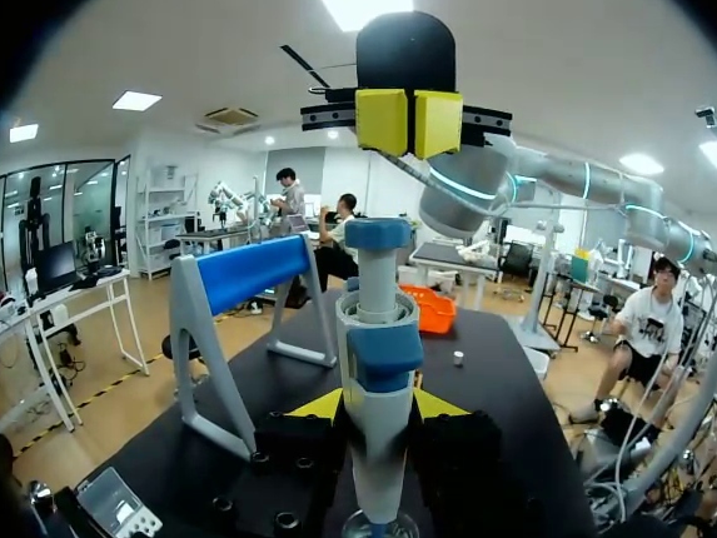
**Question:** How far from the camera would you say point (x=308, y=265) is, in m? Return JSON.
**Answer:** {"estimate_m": 0.497}

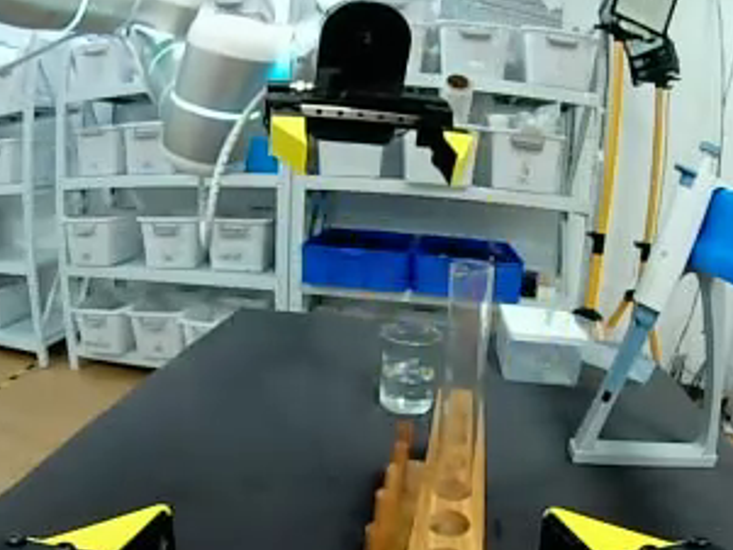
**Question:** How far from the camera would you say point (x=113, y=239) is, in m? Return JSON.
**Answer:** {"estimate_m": 2.172}

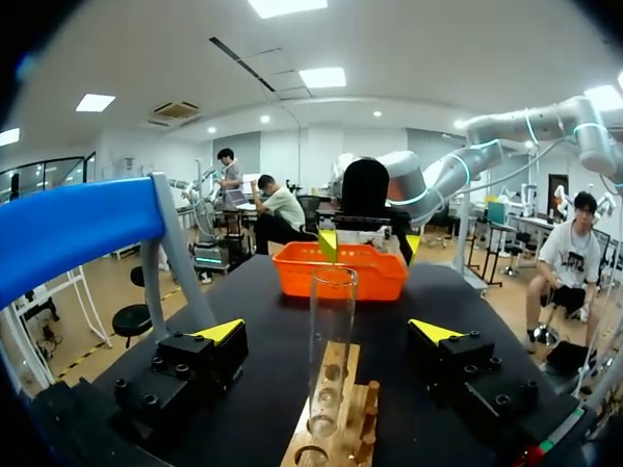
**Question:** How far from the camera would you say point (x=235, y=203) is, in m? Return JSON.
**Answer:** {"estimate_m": 2.499}

